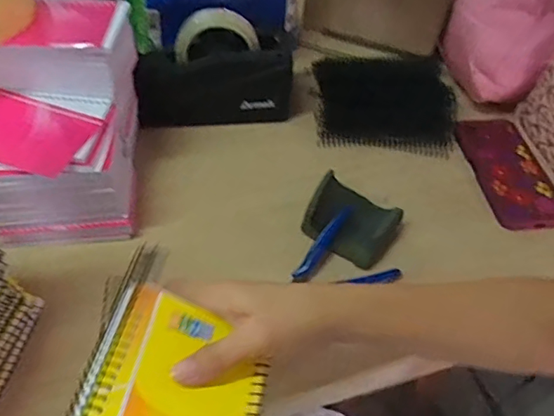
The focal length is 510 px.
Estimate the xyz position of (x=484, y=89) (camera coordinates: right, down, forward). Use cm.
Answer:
(27.3, -15.6, 67.0)

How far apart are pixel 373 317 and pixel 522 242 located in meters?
0.303

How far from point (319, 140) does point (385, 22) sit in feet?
0.821

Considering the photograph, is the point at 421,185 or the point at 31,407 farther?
the point at 421,185

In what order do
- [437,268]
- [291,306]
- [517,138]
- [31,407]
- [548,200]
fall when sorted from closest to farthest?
[291,306] → [31,407] → [437,268] → [548,200] → [517,138]

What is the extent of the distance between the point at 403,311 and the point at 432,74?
18.13 inches

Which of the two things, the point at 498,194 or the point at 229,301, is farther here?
the point at 498,194

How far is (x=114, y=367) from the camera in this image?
29.8 centimetres

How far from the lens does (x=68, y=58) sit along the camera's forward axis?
0.460 meters

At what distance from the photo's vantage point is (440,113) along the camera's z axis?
0.670m

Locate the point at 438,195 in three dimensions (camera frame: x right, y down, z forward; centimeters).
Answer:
(18.6, -1.5, 58.5)

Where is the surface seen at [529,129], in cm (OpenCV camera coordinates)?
(32.7, -10.2, 65.9)

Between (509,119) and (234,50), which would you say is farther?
(509,119)

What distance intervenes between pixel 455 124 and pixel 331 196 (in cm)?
23.8

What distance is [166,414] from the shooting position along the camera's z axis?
11.39 inches

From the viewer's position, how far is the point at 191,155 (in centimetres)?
60.7

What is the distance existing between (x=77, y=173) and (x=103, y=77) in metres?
0.097

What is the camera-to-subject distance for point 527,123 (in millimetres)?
661

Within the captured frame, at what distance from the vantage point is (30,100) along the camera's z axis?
0.480 m

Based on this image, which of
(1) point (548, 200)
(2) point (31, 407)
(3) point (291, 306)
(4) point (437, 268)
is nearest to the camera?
(3) point (291, 306)

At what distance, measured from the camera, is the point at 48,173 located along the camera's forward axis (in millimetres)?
432

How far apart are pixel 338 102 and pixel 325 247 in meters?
0.246

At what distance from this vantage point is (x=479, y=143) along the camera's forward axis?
2.123ft
